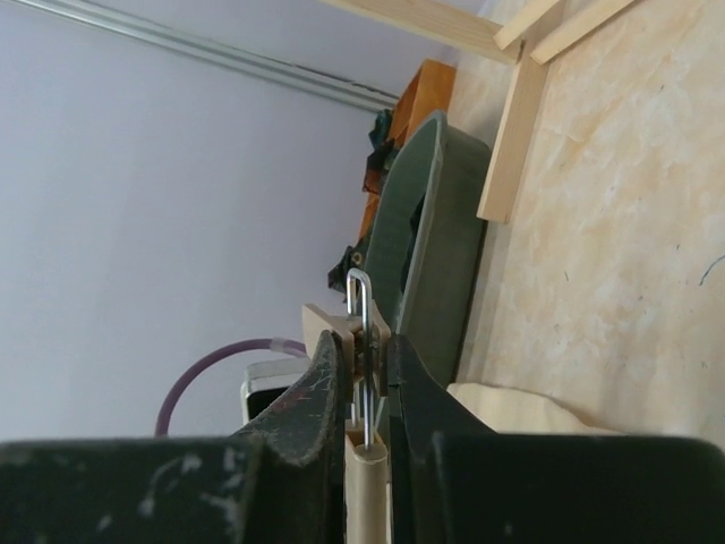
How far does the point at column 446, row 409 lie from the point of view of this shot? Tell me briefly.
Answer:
8.5 cm.
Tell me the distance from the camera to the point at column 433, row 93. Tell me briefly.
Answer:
Approximately 66.6 cm.
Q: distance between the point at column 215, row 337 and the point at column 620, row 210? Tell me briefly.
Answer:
approx 75.6 cm
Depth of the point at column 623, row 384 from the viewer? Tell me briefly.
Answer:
Close to 21.7 cm.
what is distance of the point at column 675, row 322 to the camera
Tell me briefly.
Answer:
Somewhere near 19.5 cm.
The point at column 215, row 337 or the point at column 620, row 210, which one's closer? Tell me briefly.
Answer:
The point at column 620, row 210 is closest.
